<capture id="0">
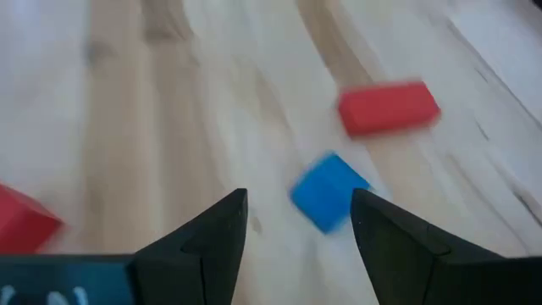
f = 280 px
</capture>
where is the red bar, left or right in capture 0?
right
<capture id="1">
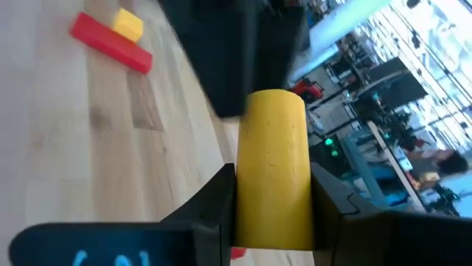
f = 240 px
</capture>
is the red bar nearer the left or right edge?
left
